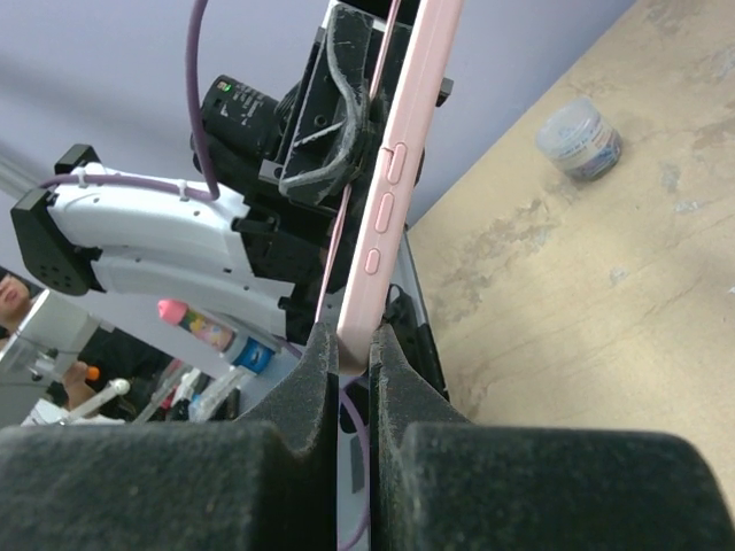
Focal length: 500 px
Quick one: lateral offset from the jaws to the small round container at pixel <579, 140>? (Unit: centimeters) It's 19.5 centimeters right.
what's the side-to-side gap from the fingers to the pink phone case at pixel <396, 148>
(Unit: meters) From here, 0.011 meters right.
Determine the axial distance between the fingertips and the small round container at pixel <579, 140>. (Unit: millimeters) About 291 millimeters along the axis.
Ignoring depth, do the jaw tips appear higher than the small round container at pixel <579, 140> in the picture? No.
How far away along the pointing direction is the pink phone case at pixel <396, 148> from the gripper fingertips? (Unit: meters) Roughly 0.024 meters.
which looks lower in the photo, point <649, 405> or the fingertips Point <649, 405> is lower in the photo.
